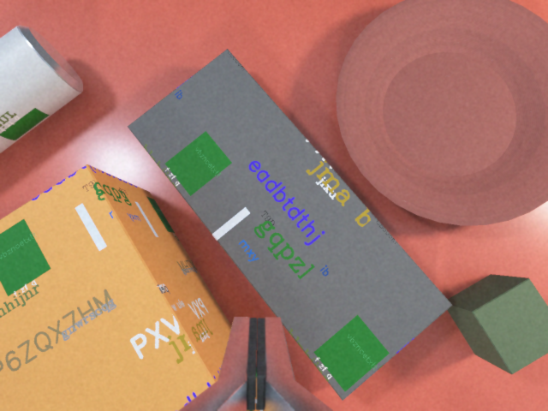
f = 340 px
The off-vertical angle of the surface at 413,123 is 90°.
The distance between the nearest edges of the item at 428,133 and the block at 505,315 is 3.4 centimeters.
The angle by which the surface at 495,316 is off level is 0°.
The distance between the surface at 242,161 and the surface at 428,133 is 13.8 centimeters.
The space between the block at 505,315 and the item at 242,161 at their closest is 0.6 centimeters.
